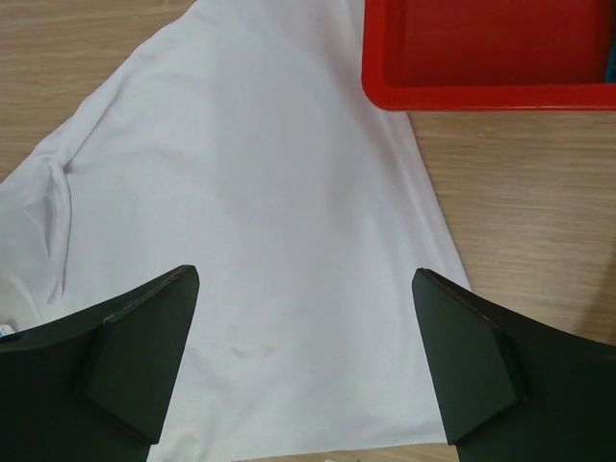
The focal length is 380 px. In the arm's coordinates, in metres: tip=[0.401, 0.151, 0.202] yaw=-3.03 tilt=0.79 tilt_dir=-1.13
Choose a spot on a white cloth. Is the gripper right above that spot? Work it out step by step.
White cloth: at (234, 154)
Where the gripper would land: (371, 223)
Error right in the picture: about -0.128 m
Error up in the picture: about 0.060 m
Picture right, in the arm's axes = (cos(yaw), sin(yaw)) = (cos(-3.03), sin(-3.03)) = (-0.994, -0.111)
Picture up, in the arm's axes = (-sin(yaw), cos(yaw)) = (0.111, -0.994)
Move = error right * picture right + error up * picture up = -0.128 * (-0.994, -0.111) + 0.060 * (0.111, -0.994) = (0.134, -0.045) m
Target = tip + move = (0.401, 0.151) + (0.134, -0.045) = (0.535, 0.106) m
Length of the move = sqrt(0.134^2 + (-0.045)^2) = 0.141 m
Lined up (within 0.02 m)? 0.141 >= 0.02, so no
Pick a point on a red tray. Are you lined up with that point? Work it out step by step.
Red tray: at (437, 55)
Where the gripper would land: (371, 223)
Error right in the picture: about 0.047 m
Error up in the picture: about 0.132 m
Picture right, in the arm's axes = (cos(yaw), sin(yaw)) = (cos(-3.03), sin(-3.03)) = (-0.994, -0.111)
Picture up, in the arm's axes = (-sin(yaw), cos(yaw)) = (0.111, -0.994)
Move = error right * picture right + error up * picture up = 0.047 * (-0.994, -0.111) + 0.132 * (0.111, -0.994) = (-0.032, -0.136) m
Target = tip + move = (0.401, 0.151) + (-0.032, -0.136) = (0.369, 0.015) m
Length of the move = sqrt((-0.032)^2 + (-0.136)^2) = 0.140 m
Lined up (within 0.02 m)? 0.140 >= 0.02, so no
